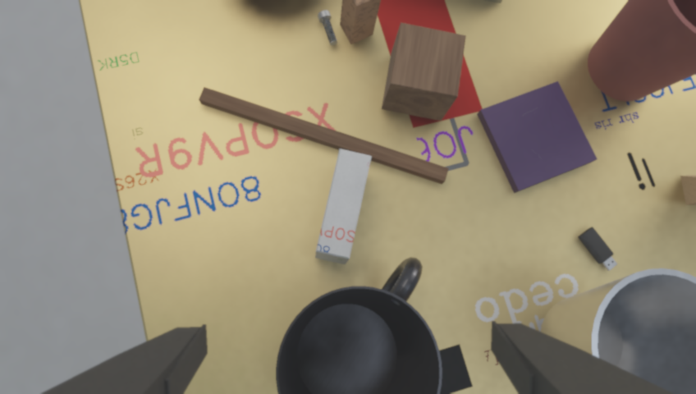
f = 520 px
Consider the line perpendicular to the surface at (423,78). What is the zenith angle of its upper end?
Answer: roughly 0°
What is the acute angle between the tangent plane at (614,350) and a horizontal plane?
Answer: roughly 0°
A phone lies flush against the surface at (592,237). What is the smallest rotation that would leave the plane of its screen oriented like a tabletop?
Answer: roughly 0°
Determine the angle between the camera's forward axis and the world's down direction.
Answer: roughly 13°
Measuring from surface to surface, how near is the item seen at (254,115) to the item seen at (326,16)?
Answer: roughly 2.4 inches
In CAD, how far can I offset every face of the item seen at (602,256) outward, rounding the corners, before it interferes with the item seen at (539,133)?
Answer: roughly 1.6 inches
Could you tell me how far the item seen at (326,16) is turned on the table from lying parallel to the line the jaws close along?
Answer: roughly 72°
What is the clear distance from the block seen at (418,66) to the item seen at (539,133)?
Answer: roughly 1.0 inches
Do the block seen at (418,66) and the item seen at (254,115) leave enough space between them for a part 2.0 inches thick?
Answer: no
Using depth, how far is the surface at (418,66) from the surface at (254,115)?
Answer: roughly 4.4 inches
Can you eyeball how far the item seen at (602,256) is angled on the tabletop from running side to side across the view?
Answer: roughly 55°
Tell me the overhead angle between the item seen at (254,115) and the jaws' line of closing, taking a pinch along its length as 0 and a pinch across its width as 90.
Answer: roughly 19°
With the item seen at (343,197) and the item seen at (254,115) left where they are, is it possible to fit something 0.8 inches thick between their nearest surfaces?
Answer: no
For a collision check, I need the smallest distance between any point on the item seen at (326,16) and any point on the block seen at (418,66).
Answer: roughly 1.5 inches
